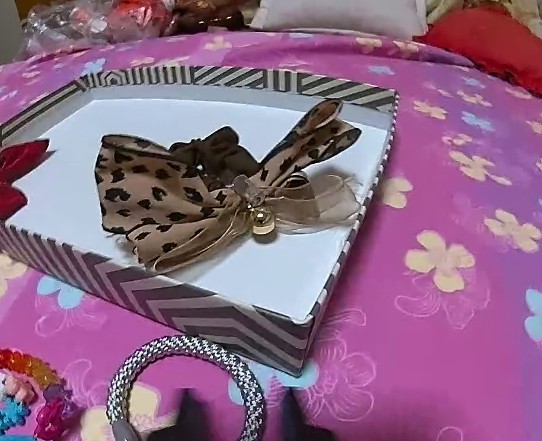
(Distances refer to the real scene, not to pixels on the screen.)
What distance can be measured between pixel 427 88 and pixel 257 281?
0.364 metres

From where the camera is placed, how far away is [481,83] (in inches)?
18.31

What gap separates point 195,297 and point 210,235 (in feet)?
0.177

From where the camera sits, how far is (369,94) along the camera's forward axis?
0.272 m

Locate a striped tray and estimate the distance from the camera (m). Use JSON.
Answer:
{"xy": [168, 297], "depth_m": 0.124}

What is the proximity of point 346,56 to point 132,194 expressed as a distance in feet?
1.387

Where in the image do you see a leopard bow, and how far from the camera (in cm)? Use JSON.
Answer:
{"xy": [204, 196], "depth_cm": 16.9}

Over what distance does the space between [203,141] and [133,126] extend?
0.126 m

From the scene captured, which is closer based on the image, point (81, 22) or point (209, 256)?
point (209, 256)

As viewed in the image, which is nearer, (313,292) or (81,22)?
(313,292)

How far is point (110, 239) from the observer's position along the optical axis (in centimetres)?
19.0

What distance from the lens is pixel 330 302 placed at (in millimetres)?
157

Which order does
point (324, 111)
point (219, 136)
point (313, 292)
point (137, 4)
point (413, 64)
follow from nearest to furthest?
point (313, 292) < point (324, 111) < point (219, 136) < point (413, 64) < point (137, 4)

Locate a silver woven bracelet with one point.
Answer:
(254, 403)

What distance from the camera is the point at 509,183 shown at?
243 mm

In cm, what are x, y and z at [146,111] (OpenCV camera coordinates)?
(-11.4, -10.9, 32.9)

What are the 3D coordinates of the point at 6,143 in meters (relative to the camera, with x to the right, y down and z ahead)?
(-0.249, -0.091, 0.285)

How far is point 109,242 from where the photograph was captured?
18.9cm

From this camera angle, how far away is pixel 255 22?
823 mm

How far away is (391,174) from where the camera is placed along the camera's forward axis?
0.782 feet
